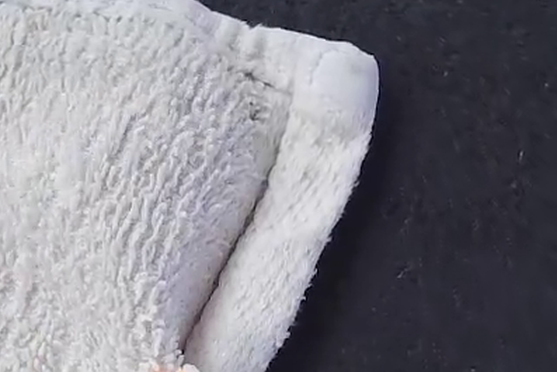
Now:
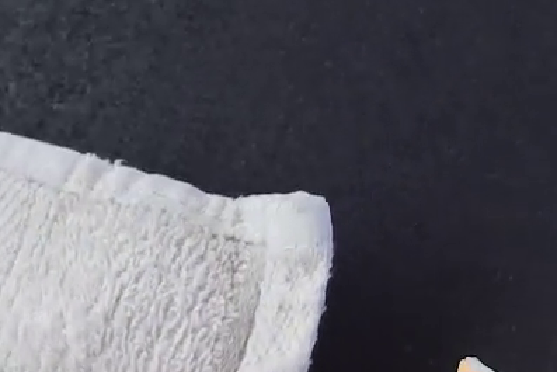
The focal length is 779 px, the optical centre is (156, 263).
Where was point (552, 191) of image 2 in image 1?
out of view
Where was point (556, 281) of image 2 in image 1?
out of view
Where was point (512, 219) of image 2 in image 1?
out of view
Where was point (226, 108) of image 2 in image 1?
out of view
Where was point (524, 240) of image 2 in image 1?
out of view
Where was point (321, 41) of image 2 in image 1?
out of view
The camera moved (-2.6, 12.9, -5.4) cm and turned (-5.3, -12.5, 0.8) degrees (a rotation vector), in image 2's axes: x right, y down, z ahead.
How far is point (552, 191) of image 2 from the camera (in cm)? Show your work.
Match in image 1: out of view, so can't triangulate
Depth ≈ 15.6 cm
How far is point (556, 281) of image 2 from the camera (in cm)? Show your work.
Match in image 1: out of view, so can't triangulate
Depth ≈ 15.4 cm
